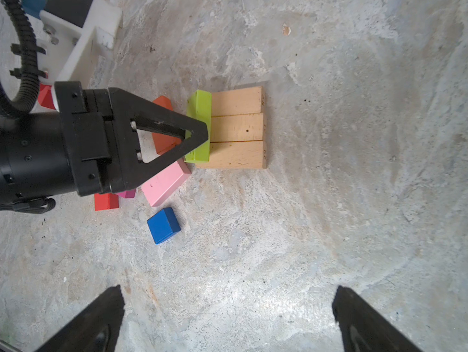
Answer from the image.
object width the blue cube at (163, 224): 3 centimeters.
